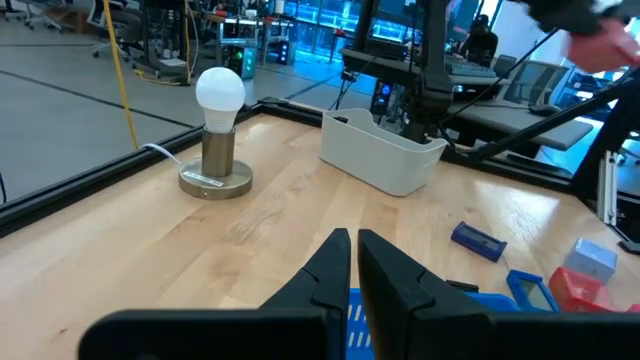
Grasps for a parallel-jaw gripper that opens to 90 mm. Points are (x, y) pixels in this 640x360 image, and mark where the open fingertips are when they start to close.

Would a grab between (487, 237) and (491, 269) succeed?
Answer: Yes

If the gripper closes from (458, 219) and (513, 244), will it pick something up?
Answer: No

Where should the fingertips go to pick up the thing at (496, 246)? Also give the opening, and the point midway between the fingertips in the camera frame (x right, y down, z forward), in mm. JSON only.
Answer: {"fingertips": [[448, 230], [506, 260]], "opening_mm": 78, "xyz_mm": [204, 81, 428]}

